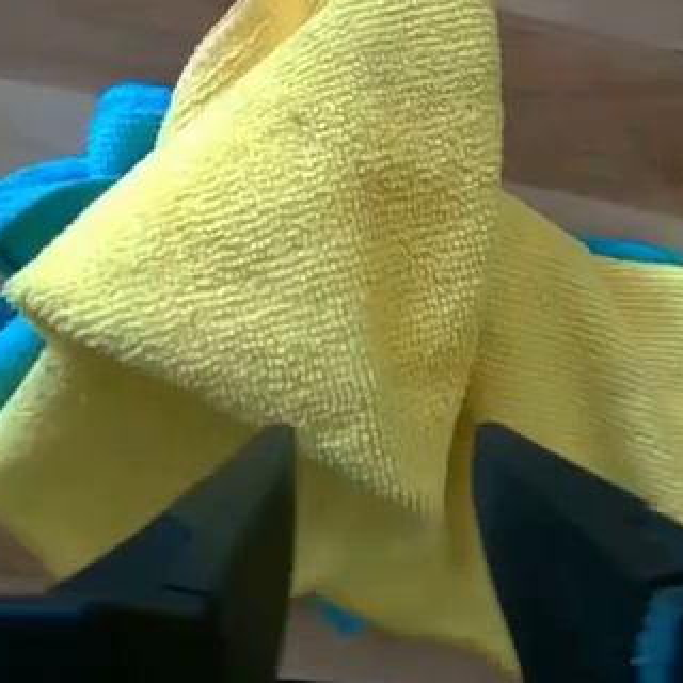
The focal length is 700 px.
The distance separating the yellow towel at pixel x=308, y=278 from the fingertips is 4.2 centimeters.
